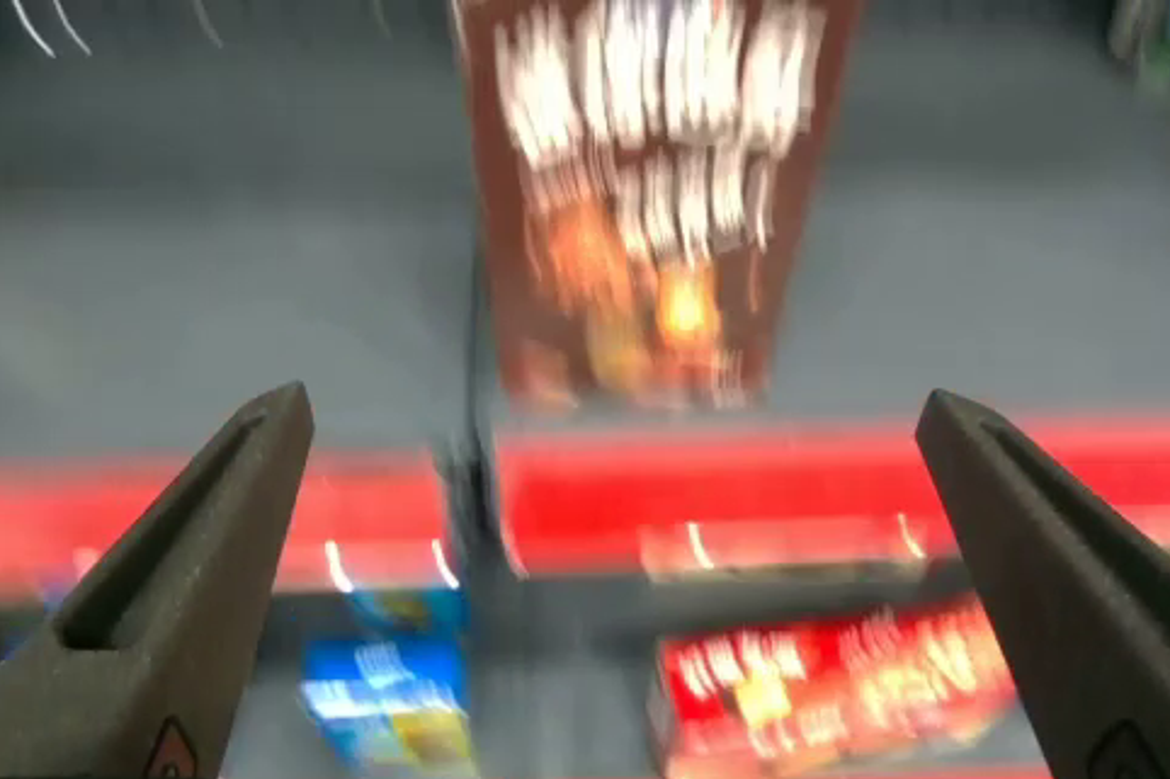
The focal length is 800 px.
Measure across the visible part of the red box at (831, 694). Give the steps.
Actual size ~ 9.7 cm
Endpoints: (819, 623), (842, 757)
Size in pixels = sqrt((842 - 819)**2 + (757 - 623)**2) = 136 px
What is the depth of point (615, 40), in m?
0.181
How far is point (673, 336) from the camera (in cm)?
25.2
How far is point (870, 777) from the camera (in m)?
0.575
